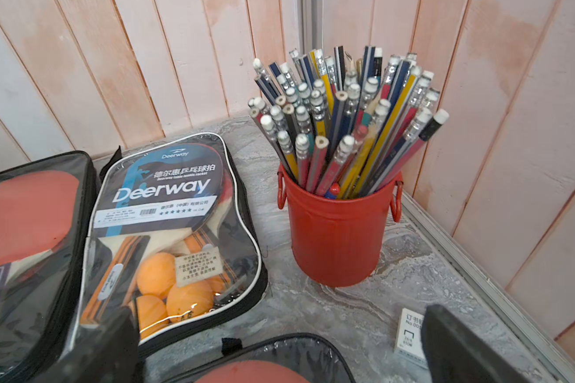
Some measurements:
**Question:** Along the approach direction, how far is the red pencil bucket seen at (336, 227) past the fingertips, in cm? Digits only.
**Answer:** 12.0

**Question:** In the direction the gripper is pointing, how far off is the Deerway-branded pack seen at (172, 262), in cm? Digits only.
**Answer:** 15.2

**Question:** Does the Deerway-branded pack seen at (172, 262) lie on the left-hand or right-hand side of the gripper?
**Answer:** left

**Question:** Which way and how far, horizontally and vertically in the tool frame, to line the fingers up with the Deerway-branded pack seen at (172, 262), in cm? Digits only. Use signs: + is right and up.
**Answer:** -11.2, -12.8

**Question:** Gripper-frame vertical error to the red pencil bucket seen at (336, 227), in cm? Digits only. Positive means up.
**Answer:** -6.1

